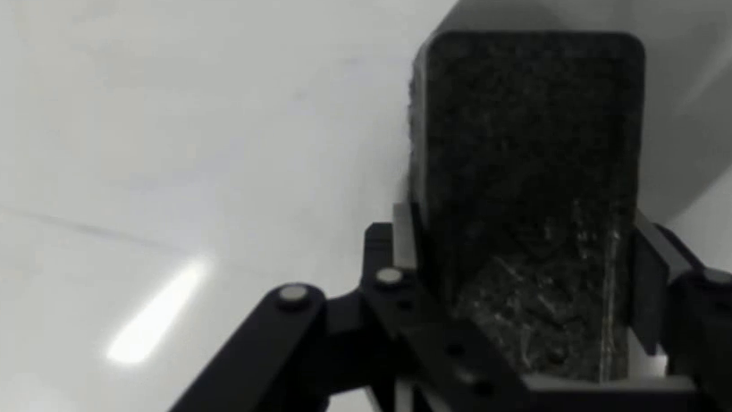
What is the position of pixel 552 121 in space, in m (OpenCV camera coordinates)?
(0.043, -0.019, 0.137)

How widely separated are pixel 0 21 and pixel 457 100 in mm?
117

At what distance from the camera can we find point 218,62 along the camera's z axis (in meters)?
0.159

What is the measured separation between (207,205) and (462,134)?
7.2 centimetres

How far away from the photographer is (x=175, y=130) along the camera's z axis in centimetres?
16.3

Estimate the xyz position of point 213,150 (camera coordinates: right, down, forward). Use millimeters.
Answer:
(-40, -15, 164)

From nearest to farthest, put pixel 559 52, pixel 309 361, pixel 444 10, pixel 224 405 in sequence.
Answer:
1. pixel 224 405
2. pixel 309 361
3. pixel 559 52
4. pixel 444 10

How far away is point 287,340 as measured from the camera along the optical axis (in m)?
0.107

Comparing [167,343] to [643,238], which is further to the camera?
[167,343]

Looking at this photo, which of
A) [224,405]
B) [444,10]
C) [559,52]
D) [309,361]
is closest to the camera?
[224,405]

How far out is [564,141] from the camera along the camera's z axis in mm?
138

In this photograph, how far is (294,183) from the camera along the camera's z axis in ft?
0.546

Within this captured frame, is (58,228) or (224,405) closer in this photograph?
(224,405)

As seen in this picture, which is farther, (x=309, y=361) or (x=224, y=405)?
(x=309, y=361)

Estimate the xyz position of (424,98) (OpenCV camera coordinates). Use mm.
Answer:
(13, -24, 137)

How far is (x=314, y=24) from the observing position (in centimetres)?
15.8

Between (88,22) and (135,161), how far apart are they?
0.122ft

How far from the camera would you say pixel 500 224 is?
142 mm

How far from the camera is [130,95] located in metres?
0.161

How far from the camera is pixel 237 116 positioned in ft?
0.532

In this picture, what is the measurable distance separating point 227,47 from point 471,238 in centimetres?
7.9

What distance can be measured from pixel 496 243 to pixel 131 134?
98 mm

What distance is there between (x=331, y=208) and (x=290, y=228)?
1.2 centimetres
